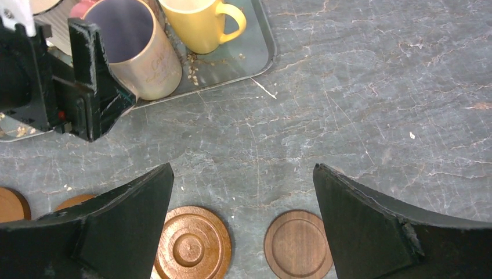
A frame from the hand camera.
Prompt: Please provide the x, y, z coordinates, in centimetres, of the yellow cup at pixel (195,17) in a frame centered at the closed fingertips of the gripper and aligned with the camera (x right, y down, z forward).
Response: (-5.6, -16.3, 14.7)

